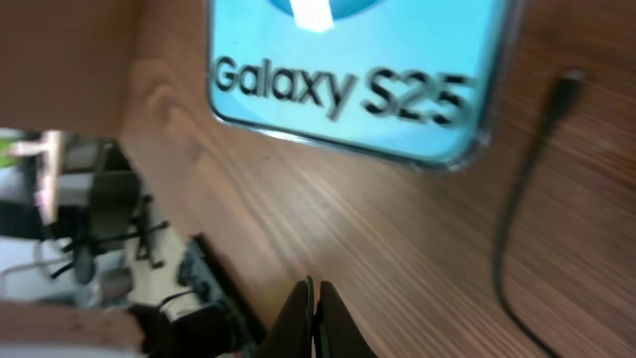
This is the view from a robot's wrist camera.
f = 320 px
Depth check: which is nearer the camera, the surface at (546, 173) or the surface at (96, 111)?

the surface at (546, 173)

From where this photo was taken, how far away is the surface at (109, 288) (millimeters)?

2386 mm

what depth is the surface at (341, 20) at
(Unit: millimeters)

59 mm

How far from the surface at (550, 277) is the surface at (96, 111) (millimeters)?

779 mm

How far away from the viewer does the surface at (616, 278) sit (millimeters)?

191 mm

